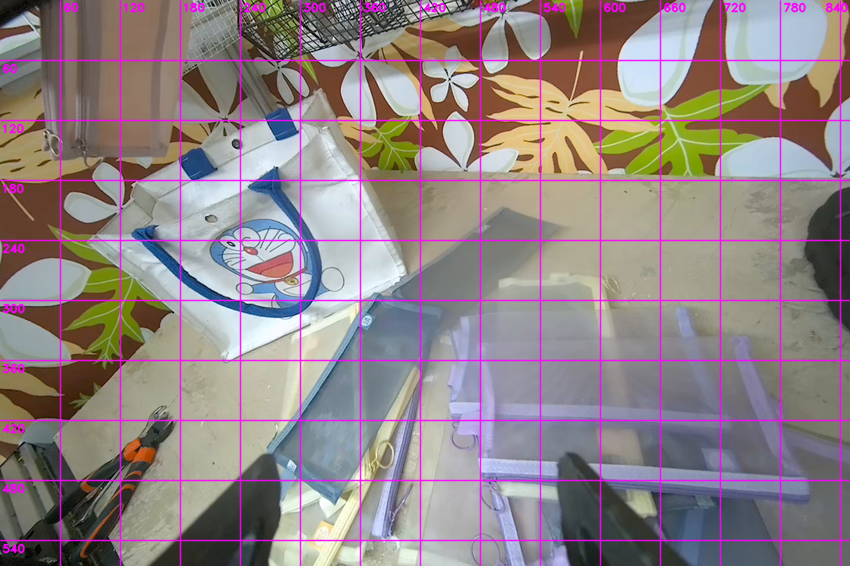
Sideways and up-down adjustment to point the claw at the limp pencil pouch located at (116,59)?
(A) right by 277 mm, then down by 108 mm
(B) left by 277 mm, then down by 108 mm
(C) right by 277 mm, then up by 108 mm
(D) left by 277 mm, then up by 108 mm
(D)
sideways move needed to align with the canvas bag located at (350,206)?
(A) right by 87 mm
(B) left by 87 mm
(B)
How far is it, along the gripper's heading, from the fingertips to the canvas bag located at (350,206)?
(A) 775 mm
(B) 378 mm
(B)
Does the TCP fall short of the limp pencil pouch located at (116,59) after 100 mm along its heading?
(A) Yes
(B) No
(A)
